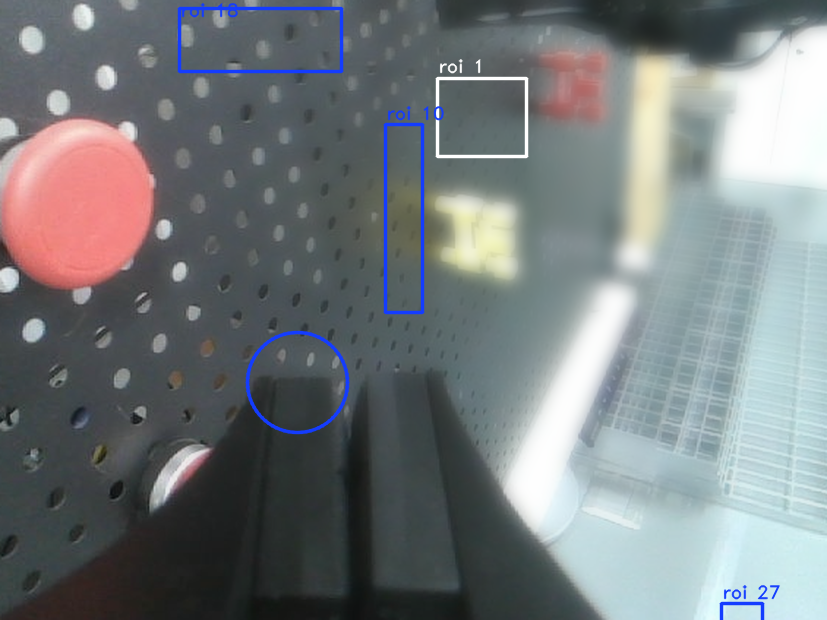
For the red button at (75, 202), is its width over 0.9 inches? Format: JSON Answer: {"estimate": true}
